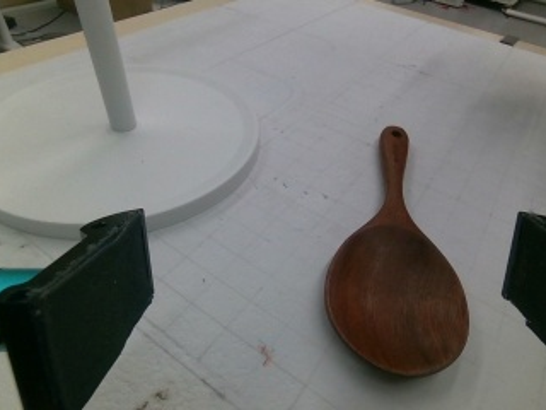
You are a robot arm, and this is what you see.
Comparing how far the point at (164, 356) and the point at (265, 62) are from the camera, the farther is the point at (265, 62).
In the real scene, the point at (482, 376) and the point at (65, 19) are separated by 2511mm, point to point.
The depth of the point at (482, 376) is 176mm.
